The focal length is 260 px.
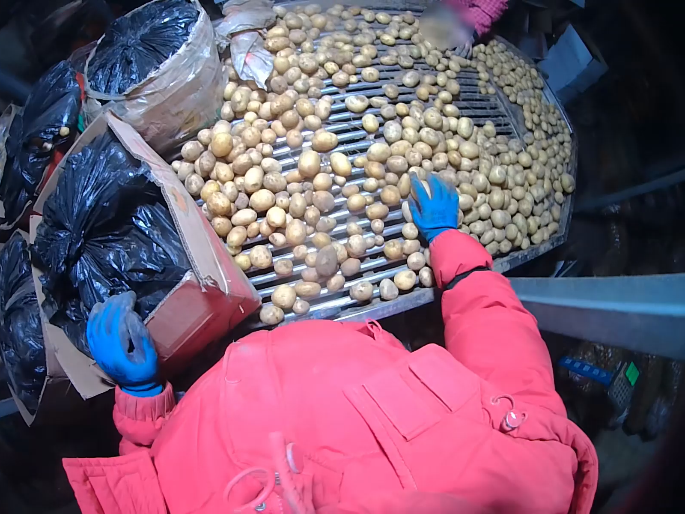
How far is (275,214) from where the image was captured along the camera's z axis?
0.519 meters

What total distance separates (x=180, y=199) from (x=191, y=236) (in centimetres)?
6.4

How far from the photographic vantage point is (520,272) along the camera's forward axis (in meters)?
0.565

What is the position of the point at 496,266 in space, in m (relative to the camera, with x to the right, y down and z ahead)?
(0.374, 0.025, 0.556)

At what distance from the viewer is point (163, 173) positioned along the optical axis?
297 mm

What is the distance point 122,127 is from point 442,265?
628 millimetres

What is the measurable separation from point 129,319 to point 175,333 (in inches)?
2.81

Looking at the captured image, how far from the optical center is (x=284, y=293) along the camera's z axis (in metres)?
0.518

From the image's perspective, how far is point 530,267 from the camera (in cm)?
56.7

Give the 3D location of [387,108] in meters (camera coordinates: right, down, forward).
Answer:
(0.121, -0.360, 0.569)

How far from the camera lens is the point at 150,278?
0.911ft

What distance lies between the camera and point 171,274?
277mm

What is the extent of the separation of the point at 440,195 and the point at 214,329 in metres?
0.480

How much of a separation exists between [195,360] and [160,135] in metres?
0.473

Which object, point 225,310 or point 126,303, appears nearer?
point 126,303

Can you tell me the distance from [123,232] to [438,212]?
1.827 feet

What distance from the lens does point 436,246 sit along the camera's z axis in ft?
1.617

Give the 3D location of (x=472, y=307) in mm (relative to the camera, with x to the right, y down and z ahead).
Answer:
(191, 72, 347)

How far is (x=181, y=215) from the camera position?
10.73 inches
